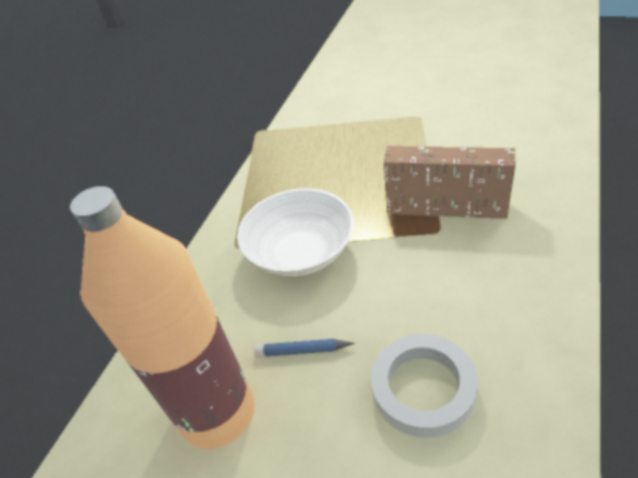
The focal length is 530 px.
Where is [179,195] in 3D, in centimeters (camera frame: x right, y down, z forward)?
(-51.4, -15.9, 199.2)

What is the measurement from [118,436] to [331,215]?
0.385 metres

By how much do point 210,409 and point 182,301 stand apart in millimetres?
147

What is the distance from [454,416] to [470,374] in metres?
0.052

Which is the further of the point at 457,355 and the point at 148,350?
the point at 457,355

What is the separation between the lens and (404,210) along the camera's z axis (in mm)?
767

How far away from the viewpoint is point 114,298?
1.301ft

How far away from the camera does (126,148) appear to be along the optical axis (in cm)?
226.9

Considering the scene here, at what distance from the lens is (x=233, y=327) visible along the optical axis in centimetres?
67.4

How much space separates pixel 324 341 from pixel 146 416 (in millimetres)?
216

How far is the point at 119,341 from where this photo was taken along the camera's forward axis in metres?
0.428

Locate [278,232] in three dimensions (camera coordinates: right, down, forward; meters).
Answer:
(-0.058, -0.010, 0.770)

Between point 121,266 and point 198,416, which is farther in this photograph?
point 198,416

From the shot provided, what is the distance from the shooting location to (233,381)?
0.526 m

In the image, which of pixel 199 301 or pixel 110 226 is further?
pixel 199 301

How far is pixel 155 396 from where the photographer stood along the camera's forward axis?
49.6cm

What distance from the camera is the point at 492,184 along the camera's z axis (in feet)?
2.301
